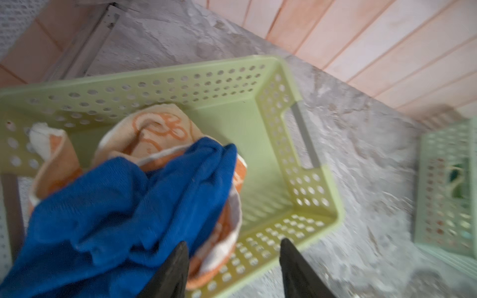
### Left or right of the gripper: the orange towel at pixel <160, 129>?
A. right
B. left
B

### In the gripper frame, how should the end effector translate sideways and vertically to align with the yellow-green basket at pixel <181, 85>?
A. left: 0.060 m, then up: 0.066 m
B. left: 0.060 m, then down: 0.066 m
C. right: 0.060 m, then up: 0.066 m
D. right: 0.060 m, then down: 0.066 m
A

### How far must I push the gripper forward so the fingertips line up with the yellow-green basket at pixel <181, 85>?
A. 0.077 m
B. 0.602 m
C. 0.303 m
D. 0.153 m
D

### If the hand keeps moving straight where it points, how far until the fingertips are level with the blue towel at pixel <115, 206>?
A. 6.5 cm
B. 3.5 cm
B

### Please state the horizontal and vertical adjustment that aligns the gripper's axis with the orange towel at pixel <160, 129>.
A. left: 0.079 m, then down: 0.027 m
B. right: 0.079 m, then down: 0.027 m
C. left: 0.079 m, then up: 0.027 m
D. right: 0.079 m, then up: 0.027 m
C

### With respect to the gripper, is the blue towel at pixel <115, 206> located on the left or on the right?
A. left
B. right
A

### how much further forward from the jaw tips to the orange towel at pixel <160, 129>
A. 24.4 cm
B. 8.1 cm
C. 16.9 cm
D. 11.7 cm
D

